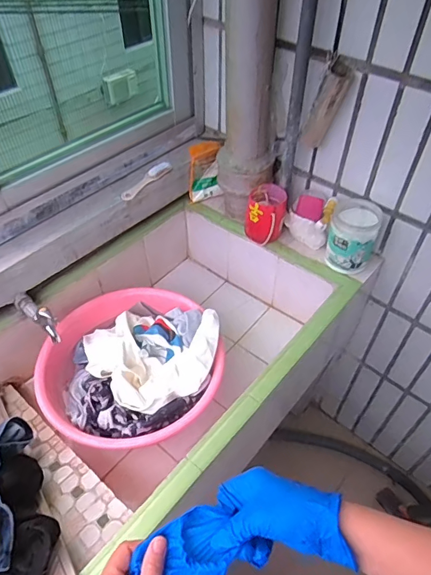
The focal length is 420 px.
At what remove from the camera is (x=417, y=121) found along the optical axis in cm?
82.7

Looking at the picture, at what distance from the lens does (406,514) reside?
1326 mm

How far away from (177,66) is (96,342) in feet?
2.302

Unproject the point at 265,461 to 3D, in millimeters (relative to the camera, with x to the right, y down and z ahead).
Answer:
(167, 582, 1408)

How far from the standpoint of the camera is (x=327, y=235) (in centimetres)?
100.1

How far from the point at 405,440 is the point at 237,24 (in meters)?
1.299

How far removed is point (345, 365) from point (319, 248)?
533mm

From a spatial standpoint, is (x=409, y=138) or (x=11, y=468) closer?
(x=11, y=468)

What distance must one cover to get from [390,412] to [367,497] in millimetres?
304

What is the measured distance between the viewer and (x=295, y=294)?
1085 mm

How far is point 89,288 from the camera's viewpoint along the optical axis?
3.379 ft

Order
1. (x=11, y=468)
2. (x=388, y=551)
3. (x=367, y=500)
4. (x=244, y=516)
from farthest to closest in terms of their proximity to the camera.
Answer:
1. (x=367, y=500)
2. (x=11, y=468)
3. (x=244, y=516)
4. (x=388, y=551)

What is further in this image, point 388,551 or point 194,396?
point 194,396

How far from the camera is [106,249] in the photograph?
1.068 meters

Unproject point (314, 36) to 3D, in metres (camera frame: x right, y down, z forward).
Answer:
(0.198, -0.499, 0.835)

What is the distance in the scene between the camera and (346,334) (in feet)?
4.303

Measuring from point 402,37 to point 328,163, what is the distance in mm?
291

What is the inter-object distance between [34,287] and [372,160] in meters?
0.791

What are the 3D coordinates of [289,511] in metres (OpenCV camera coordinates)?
(0.069, 0.210, 0.393)

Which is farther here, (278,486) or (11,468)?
(11,468)

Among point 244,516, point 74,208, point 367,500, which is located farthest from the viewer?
point 367,500

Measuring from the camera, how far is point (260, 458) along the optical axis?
139.9cm

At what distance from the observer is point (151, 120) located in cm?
107.6
